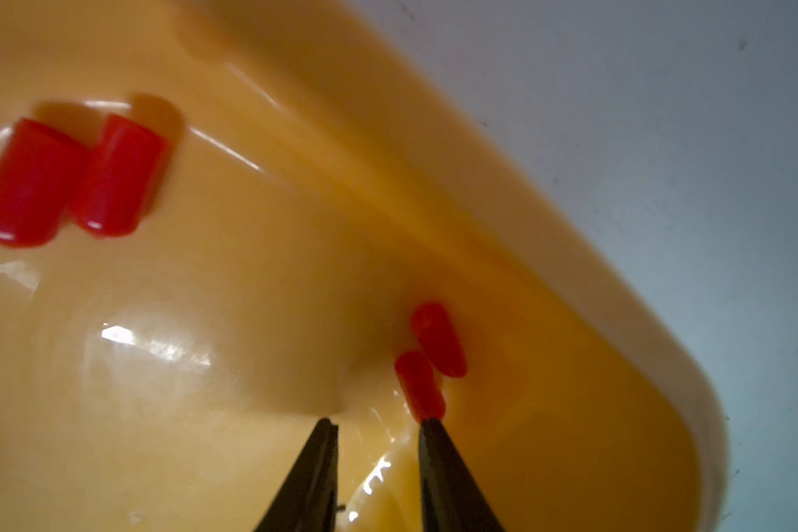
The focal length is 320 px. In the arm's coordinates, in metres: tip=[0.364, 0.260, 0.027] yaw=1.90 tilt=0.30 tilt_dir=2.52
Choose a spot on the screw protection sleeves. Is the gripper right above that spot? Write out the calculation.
Screw protection sleeves: at (420, 385)
Where the gripper would land: (369, 412)
Gap right in the image ≈ 0.015 m
Gap up in the image ≈ 0.010 m
Image right, in the arm's axes = (cos(yaw), sin(yaw)) = (cos(1.90), sin(1.90)) = (-0.323, 0.946)
Image up, in the arm's axes = (-sin(yaw), cos(yaw)) = (-0.946, -0.323)
Move = gap right × image right + gap up × image up = 0.015 × (-0.323, 0.946) + 0.010 × (-0.946, -0.323) = (-0.014, 0.011) m
New position = tip + move = (0.364, 0.260) + (-0.014, 0.011) = (0.350, 0.271) m
Length of the move = √((-0.014)² + 0.011²) = 0.018 m
Lined up (within 0.02 m)? 0.018 < 0.02, so yes
